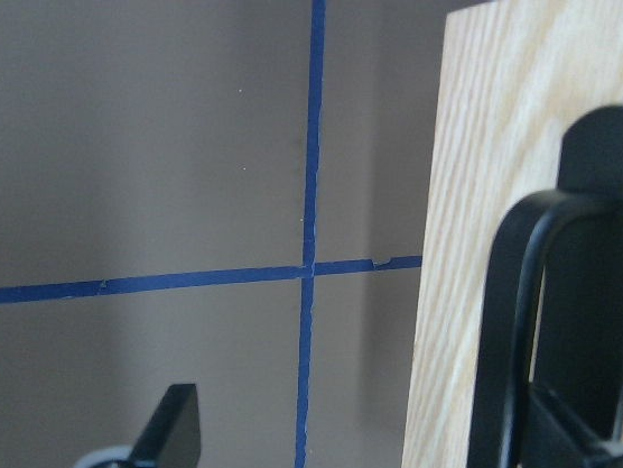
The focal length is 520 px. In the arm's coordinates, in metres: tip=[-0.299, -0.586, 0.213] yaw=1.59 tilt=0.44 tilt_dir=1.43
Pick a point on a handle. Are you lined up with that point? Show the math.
Handle: at (509, 372)
Going straight down, the gripper lands at: (206, 248)
Gap right in the image ≈ 0.026 m
Gap up in the image ≈ 0.018 m (measured parallel to the ground, though from here the point appears below the landing spot)
Image right, in the arm's axes = (cos(yaw), sin(yaw)) = (cos(1.59), sin(1.59)) = (-0.019, 1.000)
Image up, in the arm's axes = (-sin(yaw), cos(yaw)) = (-1.000, -0.019)
Move = gap right × image right + gap up × image up = 0.026 × (-0.019, 1.000) + 0.018 × (-1.000, -0.019) = (-0.018, 0.026) m
New position = tip + move = (-0.299, -0.586) + (-0.018, 0.026) = (-0.317, -0.560) m
Distance to move = √((-0.018)² + 0.026²) = 0.032 m
Lined up (within 0.02 m)? 0.032 ≥ 0.02, so no
